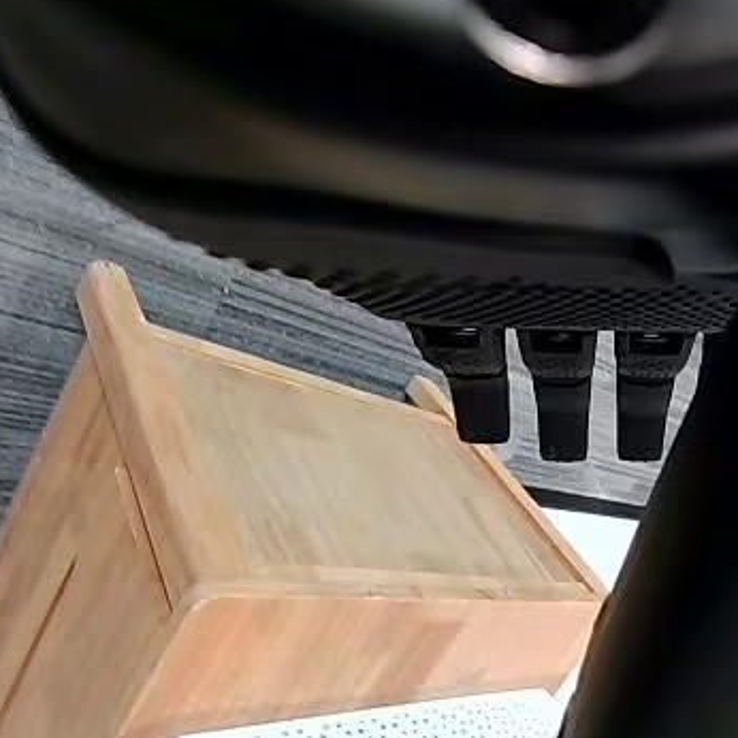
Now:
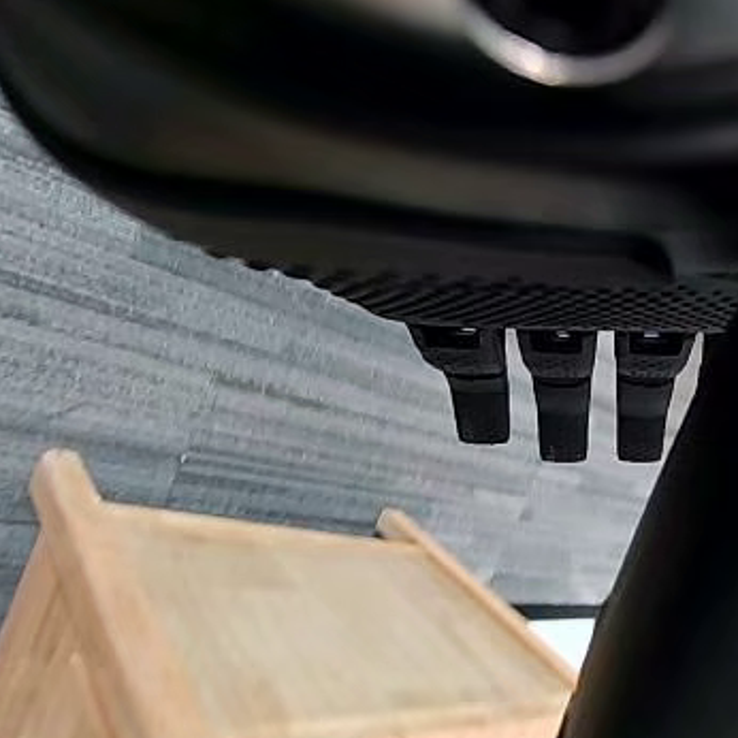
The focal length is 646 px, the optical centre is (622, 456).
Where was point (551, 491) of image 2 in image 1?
hidden
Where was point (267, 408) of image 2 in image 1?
hidden
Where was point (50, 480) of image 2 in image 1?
[97, 291]
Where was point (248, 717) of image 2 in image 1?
[280, 554]
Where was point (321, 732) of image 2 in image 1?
[345, 579]
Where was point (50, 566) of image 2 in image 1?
[95, 376]
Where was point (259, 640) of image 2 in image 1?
[292, 484]
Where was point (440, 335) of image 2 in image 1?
on the gripper
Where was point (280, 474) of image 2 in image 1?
[319, 322]
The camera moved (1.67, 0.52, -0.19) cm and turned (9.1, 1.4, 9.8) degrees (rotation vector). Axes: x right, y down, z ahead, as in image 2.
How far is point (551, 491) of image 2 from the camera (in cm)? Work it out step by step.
Match in image 1: hidden, so can't triangulate
Depth ≈ 102.1 cm
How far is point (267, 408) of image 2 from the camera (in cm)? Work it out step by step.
Match in image 1: hidden, so can't triangulate
Depth ≈ 67.2 cm
